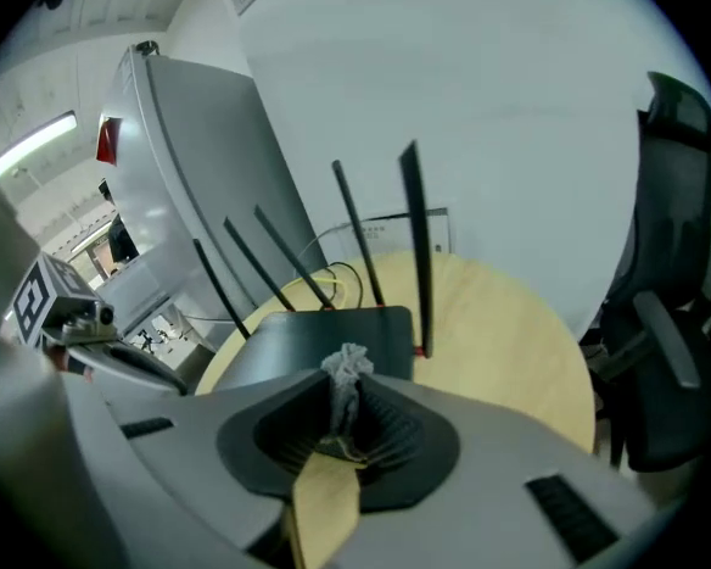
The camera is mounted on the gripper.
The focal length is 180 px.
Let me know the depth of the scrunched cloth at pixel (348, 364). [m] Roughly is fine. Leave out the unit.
0.11
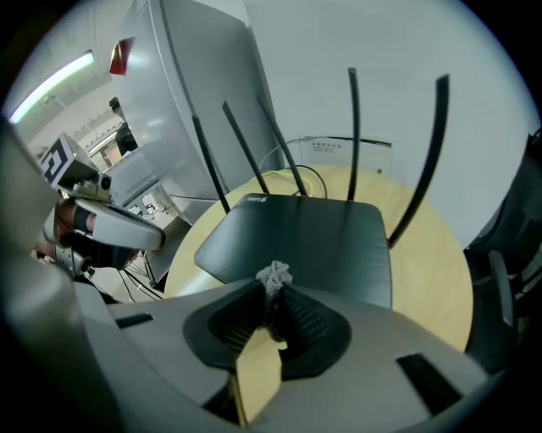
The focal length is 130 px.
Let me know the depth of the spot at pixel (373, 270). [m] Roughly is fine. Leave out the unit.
0.11
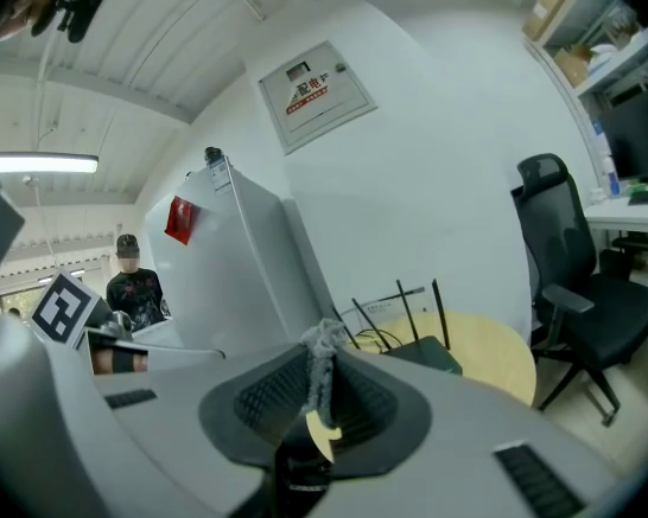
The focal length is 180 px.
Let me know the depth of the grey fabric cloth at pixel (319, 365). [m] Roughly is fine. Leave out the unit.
0.10
